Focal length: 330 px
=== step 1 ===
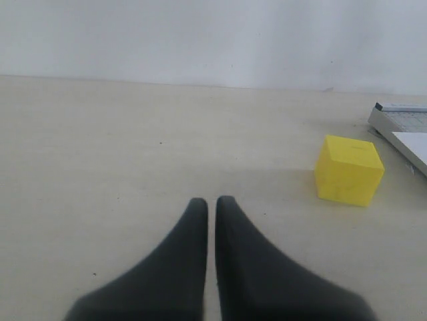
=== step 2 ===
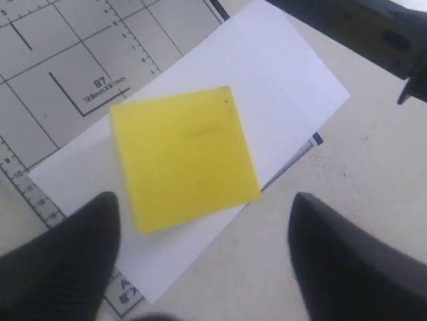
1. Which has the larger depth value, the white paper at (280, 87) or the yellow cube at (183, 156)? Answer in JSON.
{"value": "white paper"}
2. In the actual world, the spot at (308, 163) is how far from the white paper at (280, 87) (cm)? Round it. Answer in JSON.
{"value_cm": 7}
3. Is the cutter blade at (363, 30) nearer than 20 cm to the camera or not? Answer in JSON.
{"value": true}
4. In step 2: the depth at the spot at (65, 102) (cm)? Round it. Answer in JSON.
{"value_cm": 21}
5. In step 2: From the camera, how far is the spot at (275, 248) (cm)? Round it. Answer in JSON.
{"value_cm": 26}
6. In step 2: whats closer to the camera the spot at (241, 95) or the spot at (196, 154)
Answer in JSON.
{"value": "spot at (196, 154)"}
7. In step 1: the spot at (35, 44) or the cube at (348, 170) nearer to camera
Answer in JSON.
{"value": "cube at (348, 170)"}
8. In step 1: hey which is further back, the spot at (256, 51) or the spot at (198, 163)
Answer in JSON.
{"value": "spot at (256, 51)"}
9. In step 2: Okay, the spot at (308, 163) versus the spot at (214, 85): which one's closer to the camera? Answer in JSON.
{"value": "spot at (214, 85)"}
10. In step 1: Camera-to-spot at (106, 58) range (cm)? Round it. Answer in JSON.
{"value_cm": 66}
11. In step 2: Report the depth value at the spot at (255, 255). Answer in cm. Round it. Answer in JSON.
{"value_cm": 25}
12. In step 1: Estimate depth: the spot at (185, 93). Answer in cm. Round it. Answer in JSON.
{"value_cm": 64}
